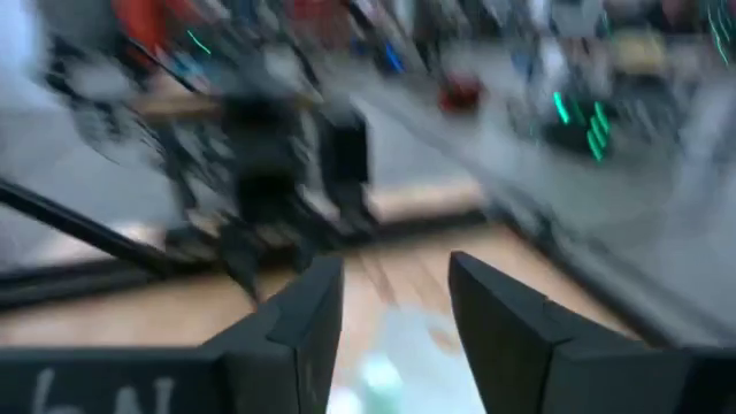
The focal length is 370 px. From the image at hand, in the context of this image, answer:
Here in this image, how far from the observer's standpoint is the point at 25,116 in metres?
3.425

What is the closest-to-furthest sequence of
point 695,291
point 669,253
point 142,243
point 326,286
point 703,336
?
point 326,286
point 142,243
point 703,336
point 695,291
point 669,253

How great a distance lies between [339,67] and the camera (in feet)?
14.988

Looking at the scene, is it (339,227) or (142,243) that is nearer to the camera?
(339,227)

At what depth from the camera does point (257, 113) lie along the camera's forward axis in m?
0.308

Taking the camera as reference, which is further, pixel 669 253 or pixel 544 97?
pixel 544 97

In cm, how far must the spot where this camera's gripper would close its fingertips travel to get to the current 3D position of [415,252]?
43.8

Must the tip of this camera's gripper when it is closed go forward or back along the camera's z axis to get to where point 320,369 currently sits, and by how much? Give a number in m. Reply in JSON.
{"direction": "back", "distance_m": 0.036}

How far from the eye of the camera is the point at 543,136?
12.154 feet

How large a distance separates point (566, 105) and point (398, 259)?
3529 mm

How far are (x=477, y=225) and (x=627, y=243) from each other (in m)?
1.934

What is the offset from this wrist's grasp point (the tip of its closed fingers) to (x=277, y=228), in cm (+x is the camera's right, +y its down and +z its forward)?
(-8.9, -0.1, 21.7)

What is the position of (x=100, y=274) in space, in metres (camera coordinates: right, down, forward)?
(-0.347, 0.086, 0.480)

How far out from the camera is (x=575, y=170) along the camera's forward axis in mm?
2963

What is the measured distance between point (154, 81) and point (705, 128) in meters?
4.103

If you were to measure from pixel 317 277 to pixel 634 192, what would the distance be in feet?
10.265

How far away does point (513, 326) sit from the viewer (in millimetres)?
74

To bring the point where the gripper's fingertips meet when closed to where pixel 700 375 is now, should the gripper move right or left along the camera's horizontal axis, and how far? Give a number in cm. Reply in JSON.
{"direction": "right", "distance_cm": 2.5}

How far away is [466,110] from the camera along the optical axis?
439.3cm

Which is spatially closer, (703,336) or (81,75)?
(703,336)

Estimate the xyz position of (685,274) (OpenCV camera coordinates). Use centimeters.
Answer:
(155.0, 32.4, 180.0)

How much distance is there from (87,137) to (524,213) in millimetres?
1919

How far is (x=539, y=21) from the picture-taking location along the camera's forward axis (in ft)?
12.326

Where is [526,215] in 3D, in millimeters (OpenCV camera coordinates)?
(251, 12, 591)

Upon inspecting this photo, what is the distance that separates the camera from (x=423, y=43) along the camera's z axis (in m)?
4.297

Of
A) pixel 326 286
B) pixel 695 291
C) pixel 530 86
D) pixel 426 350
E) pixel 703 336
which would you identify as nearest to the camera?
pixel 326 286

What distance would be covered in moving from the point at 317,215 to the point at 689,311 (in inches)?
76.74
